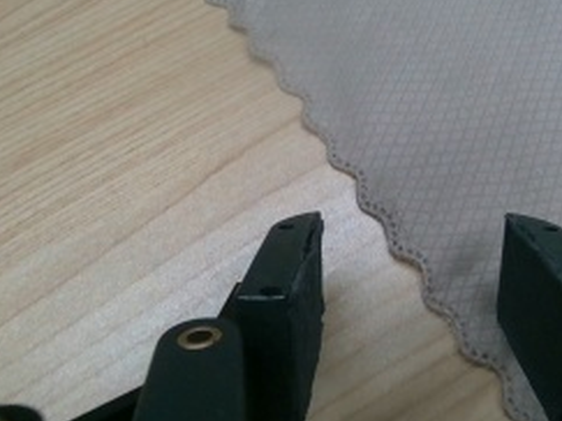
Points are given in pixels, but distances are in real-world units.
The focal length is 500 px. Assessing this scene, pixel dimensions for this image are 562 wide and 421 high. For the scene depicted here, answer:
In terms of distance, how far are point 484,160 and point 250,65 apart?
6.9 centimetres

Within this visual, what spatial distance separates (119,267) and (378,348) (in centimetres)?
6.4

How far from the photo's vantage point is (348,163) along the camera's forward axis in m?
0.126

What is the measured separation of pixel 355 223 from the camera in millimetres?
119

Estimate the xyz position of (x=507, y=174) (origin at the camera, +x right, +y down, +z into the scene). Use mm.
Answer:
(56, -9, 117)

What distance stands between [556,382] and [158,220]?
0.095m

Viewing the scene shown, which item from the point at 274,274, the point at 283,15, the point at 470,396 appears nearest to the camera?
the point at 274,274

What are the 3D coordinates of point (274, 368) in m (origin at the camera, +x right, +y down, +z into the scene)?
(-0.001, 0.023, 0.072)

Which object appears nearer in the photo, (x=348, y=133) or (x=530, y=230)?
(x=530, y=230)

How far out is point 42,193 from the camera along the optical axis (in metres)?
0.138

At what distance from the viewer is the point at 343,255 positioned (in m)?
0.116

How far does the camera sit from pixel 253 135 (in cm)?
13.5

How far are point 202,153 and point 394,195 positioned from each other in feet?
0.166

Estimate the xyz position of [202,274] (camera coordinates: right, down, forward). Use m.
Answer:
(-0.018, 0.015, 0.121)

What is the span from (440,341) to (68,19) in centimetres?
14.3

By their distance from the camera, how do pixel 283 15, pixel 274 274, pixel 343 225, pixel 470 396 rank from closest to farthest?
1. pixel 274 274
2. pixel 470 396
3. pixel 343 225
4. pixel 283 15

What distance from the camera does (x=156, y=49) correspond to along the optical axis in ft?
0.503

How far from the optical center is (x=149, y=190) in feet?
0.436

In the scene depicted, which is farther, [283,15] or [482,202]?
[283,15]

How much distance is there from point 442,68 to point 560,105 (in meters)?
0.033

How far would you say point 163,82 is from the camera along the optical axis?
147 mm

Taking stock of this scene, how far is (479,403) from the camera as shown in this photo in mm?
97

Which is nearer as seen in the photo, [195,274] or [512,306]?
[512,306]
